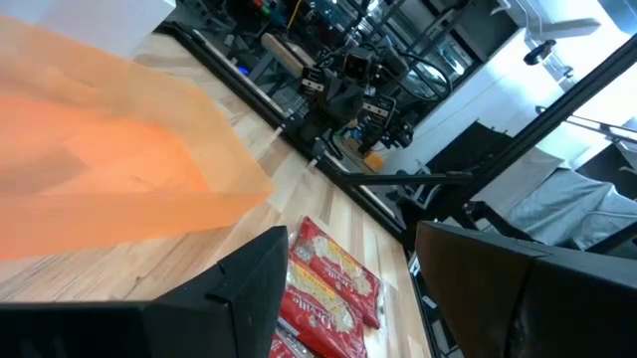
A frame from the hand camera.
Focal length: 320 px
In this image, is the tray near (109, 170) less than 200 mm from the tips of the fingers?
No.

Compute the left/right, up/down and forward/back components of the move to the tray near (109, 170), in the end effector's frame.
Left 231 mm, then down 46 mm, then forward 220 mm.

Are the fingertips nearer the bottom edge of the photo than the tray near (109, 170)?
Yes.

